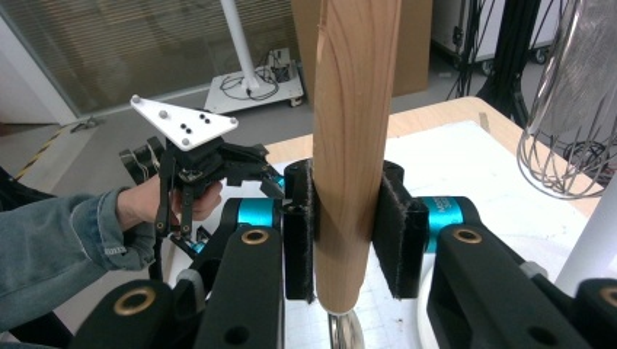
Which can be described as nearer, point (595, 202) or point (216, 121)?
point (216, 121)

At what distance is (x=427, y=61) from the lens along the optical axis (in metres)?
1.861

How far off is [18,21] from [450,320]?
311.1cm

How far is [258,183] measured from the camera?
52.0 cm

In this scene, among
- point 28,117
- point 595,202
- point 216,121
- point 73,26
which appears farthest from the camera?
point 28,117

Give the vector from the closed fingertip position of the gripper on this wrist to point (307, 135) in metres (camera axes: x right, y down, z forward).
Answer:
(-0.011, -0.082, 0.520)

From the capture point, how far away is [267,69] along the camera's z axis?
2349mm

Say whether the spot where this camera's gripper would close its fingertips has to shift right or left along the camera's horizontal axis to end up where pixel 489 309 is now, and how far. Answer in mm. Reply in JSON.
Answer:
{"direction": "right", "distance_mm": 20}

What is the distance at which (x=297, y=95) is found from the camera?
6.616 ft

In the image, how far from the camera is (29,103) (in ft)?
8.167

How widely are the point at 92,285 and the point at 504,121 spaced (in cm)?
153.1

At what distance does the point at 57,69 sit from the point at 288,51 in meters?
1.760

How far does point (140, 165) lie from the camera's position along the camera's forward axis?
1.594 m

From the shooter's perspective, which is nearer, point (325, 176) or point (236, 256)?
point (236, 256)

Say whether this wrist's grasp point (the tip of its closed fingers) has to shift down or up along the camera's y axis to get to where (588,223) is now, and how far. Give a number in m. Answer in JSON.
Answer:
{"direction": "down", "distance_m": 0.024}

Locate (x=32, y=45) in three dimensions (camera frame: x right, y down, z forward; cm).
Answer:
(-198.9, -92.2, 226.6)

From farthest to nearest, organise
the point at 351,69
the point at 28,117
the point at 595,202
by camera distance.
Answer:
the point at 28,117, the point at 595,202, the point at 351,69

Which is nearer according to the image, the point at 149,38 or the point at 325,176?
the point at 325,176

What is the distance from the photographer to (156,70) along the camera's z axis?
97.13 inches

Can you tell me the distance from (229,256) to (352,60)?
0.049 meters

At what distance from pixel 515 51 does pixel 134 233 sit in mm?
1359

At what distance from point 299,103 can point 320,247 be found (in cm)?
202.0

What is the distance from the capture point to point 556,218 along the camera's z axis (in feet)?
1.205

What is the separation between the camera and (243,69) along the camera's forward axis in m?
2.126

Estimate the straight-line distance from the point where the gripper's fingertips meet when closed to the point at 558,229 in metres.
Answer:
0.372

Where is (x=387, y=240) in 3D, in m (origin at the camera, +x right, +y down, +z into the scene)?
(0.022, 0.018, 0.086)

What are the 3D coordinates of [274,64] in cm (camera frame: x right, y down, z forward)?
(-23.9, -75.9, 220.0)
